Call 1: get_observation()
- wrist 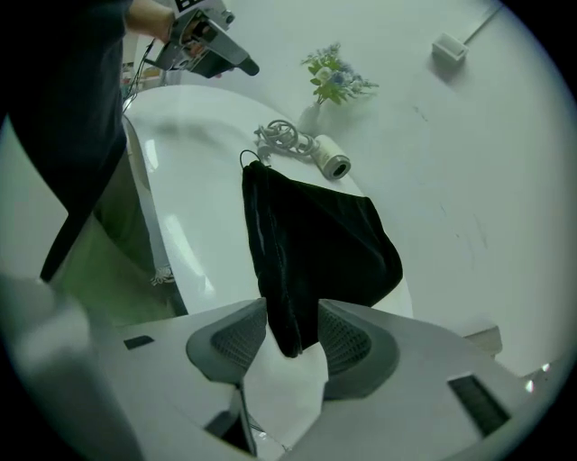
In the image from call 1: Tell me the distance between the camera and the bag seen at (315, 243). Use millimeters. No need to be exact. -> Approximately 199mm.
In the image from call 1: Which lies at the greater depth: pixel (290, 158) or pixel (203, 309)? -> Pixel (290, 158).
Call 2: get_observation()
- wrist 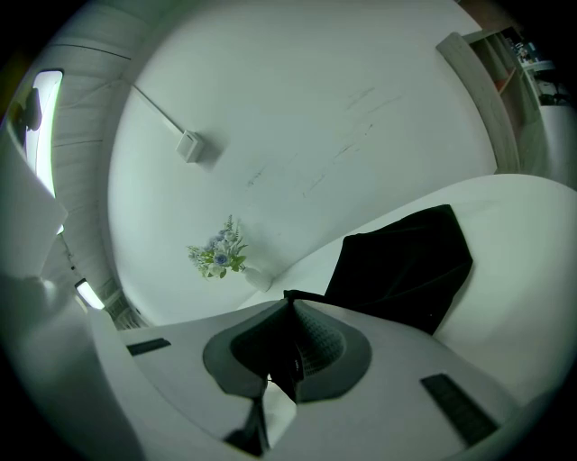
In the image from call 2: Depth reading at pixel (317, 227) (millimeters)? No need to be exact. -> Approximately 458mm.
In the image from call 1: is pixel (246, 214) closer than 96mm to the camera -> No.
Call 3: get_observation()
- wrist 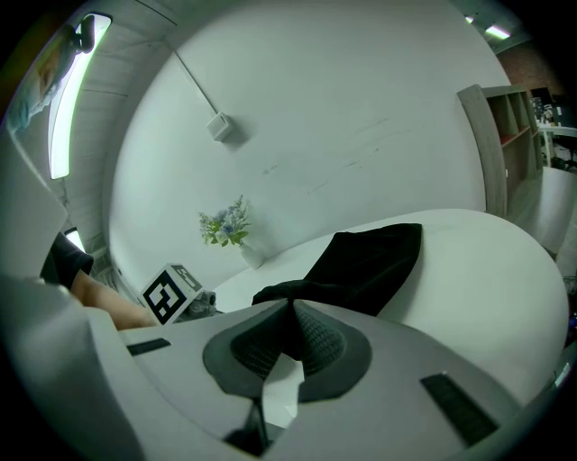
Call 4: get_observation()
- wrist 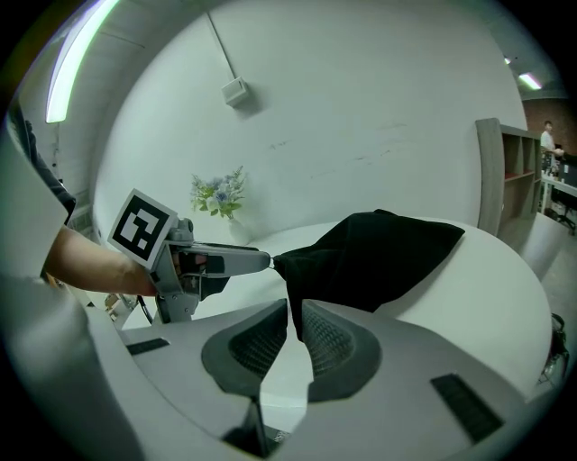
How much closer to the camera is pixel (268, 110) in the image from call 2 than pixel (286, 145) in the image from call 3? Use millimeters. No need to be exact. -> 116mm.
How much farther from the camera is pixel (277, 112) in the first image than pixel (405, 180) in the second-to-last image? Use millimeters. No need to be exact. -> 102mm.
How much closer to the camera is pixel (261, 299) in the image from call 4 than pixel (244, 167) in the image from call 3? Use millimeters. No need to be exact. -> 258mm.
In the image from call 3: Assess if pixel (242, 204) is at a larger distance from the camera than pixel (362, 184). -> Yes.
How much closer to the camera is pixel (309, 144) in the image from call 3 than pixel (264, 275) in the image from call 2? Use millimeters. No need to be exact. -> 113mm.
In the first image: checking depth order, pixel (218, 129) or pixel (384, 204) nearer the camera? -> Pixel (218, 129).
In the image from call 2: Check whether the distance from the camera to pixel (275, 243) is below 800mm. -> Yes.
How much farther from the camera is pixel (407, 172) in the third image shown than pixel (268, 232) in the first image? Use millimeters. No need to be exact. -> 229mm.
